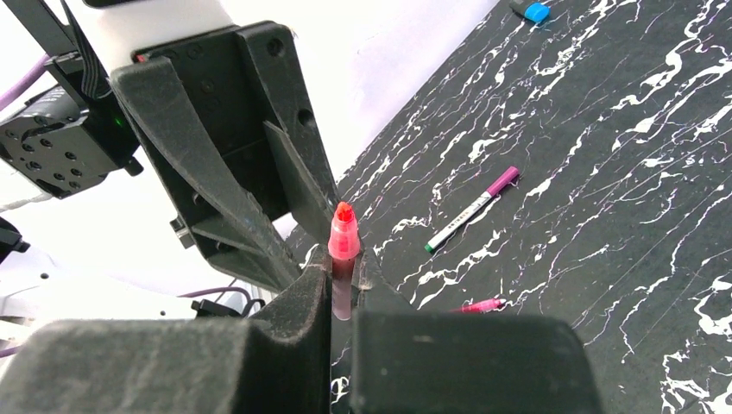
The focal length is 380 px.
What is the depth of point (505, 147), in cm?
47.3
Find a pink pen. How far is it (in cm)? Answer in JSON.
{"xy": [507, 177], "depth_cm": 43.2}
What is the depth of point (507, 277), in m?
0.371
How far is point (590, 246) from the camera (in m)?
0.333
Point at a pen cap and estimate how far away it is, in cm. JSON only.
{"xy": [343, 243], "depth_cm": 12.4}
